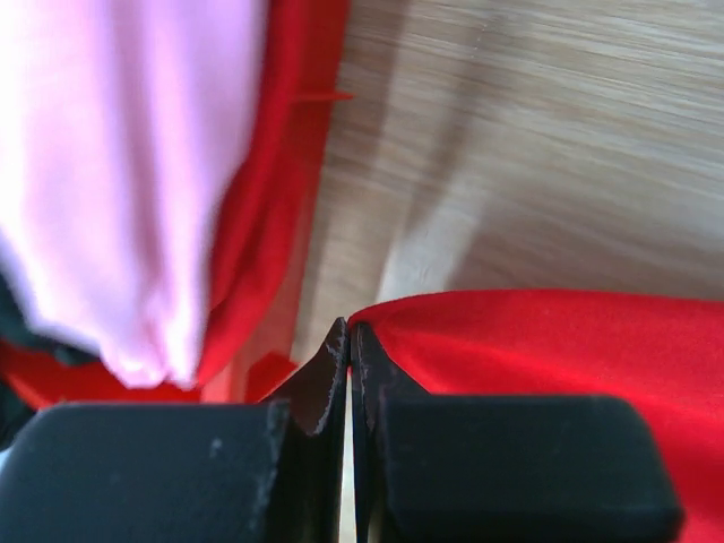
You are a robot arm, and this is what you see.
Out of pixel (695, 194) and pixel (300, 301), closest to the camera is pixel (695, 194).
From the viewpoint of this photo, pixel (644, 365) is 15.6 cm away.
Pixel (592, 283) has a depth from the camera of 17.2 cm.
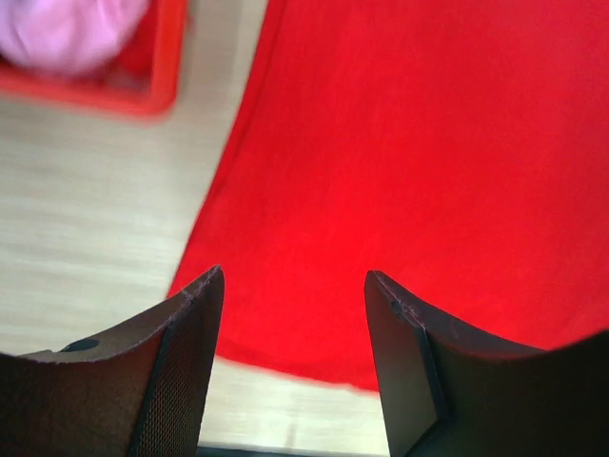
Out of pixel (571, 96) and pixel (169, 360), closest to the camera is pixel (169, 360).
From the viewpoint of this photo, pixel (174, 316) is 9.3 cm away.
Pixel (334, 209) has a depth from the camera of 33.1 cm.
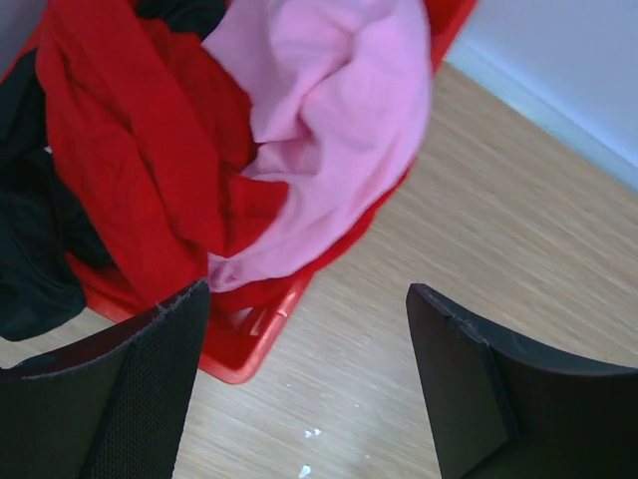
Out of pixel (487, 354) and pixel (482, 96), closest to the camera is pixel (487, 354).
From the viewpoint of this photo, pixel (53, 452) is 6.1 cm away.
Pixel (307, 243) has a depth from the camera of 31.6 cm.
